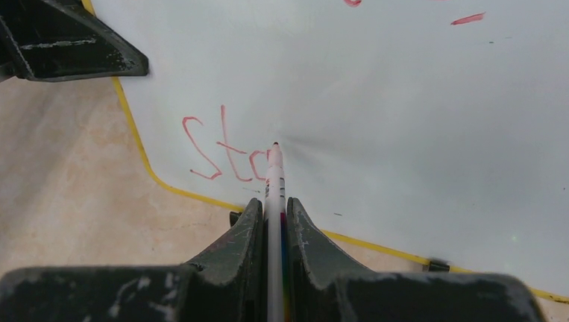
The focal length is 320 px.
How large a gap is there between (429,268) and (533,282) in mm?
64

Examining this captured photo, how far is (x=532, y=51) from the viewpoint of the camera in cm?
13.4

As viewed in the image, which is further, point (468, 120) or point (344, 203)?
point (344, 203)

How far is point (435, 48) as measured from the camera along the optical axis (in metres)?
0.146

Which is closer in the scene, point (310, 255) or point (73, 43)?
point (310, 255)

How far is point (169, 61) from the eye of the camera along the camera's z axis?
0.679 feet

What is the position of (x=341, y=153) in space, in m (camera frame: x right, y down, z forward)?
(0.036, -0.004, 0.202)

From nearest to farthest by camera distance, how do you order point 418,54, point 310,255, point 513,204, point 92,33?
point 310,255 → point 418,54 → point 513,204 → point 92,33

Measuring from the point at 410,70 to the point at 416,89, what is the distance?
0.010 meters

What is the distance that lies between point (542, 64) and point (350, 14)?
8.5cm

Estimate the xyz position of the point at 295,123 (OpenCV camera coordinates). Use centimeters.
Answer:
(0.7, -2.3, 20.1)

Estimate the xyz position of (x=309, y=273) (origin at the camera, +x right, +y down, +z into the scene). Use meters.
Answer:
(0.005, 0.024, 0.069)

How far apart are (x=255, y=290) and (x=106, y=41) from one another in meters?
0.193

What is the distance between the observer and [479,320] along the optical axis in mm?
30

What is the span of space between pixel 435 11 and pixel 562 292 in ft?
0.665

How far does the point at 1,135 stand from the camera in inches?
15.04

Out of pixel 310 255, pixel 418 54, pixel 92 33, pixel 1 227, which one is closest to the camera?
pixel 310 255

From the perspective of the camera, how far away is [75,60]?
219mm

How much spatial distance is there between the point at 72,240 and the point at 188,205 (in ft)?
0.426

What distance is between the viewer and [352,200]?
0.734 feet

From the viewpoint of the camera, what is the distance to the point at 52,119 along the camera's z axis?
0.372 meters

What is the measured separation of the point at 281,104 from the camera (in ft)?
0.643

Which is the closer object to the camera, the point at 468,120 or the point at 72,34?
the point at 468,120
